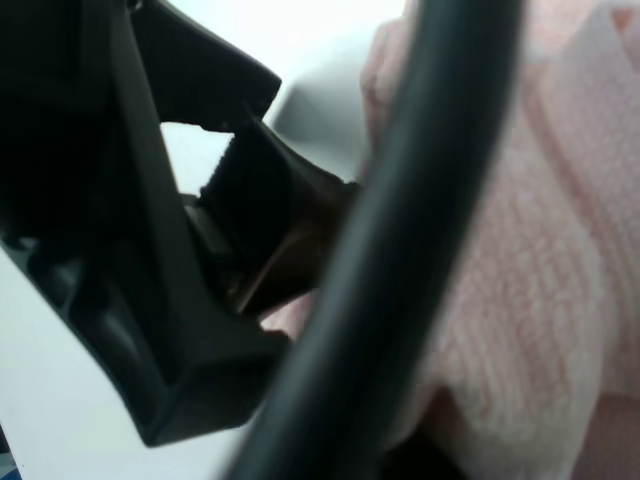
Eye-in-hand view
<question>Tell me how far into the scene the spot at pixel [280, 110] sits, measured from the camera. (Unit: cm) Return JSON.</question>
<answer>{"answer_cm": 20.9}</answer>
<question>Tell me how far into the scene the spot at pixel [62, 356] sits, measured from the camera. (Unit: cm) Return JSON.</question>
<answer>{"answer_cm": 34.5}</answer>
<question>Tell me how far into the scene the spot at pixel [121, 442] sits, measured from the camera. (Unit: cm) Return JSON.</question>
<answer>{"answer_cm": 29.4}</answer>
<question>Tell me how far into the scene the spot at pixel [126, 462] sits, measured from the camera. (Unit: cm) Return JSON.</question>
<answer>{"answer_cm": 29.1}</answer>
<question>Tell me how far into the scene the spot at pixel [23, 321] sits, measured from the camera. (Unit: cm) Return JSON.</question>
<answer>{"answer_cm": 38.9}</answer>
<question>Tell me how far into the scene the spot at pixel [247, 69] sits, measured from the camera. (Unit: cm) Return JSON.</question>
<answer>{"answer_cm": 17.7}</answer>
